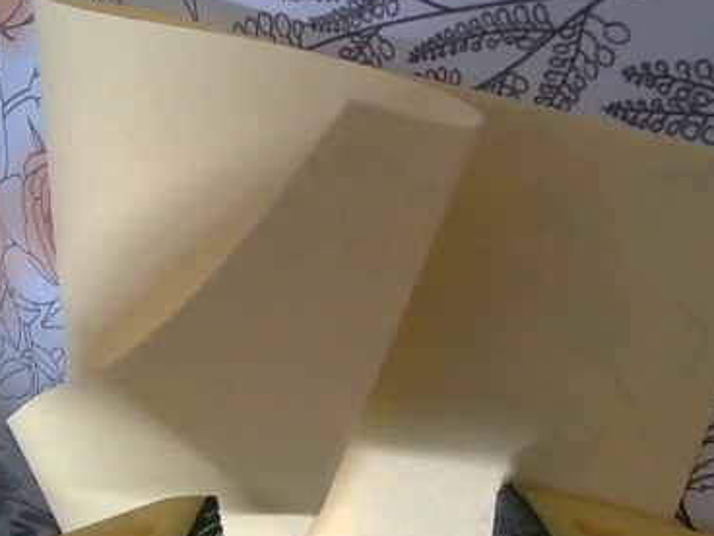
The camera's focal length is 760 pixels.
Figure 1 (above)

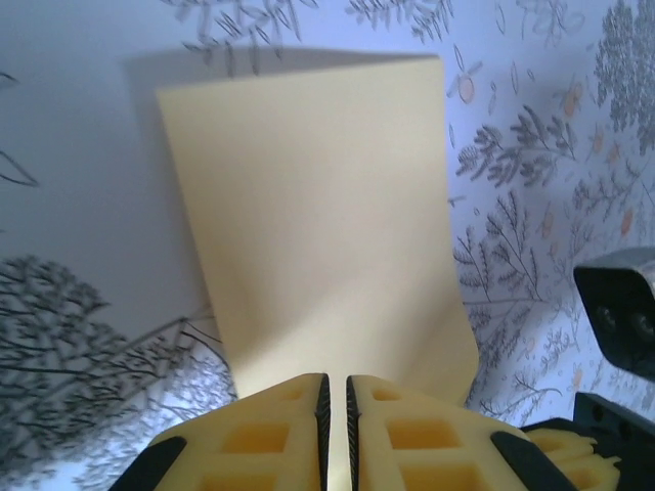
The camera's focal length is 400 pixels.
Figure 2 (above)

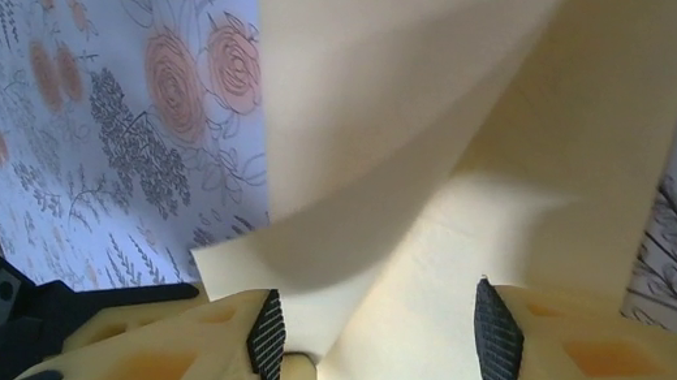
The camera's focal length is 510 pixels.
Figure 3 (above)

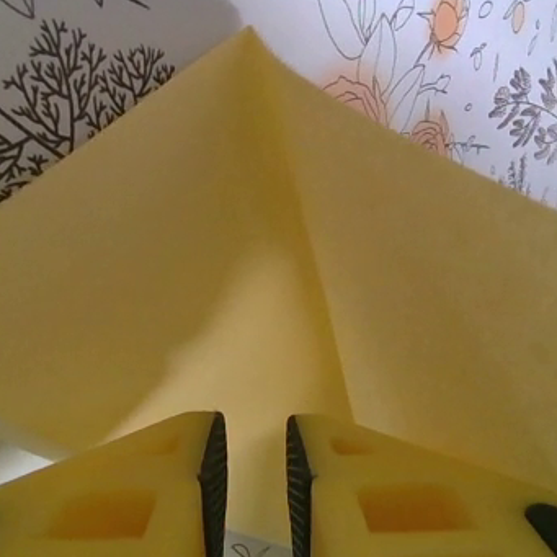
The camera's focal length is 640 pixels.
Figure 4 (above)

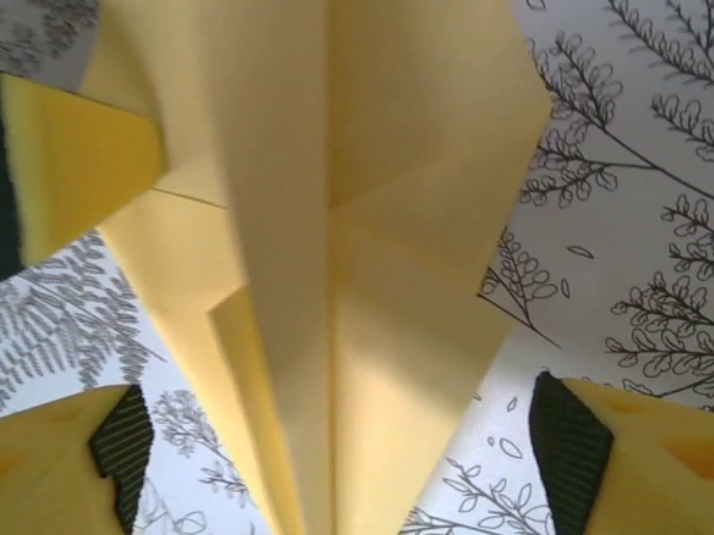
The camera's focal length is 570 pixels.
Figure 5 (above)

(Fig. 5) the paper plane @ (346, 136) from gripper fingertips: 56mm.
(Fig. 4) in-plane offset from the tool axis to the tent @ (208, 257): Left: 9mm; up: 15mm.
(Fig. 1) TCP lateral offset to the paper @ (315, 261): Left: 6mm.
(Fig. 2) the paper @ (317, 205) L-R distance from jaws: Left: 6mm.
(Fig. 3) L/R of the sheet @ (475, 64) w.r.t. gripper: Right.
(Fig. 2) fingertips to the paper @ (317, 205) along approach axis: 40mm.
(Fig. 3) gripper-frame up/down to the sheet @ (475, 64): Up: 41mm.
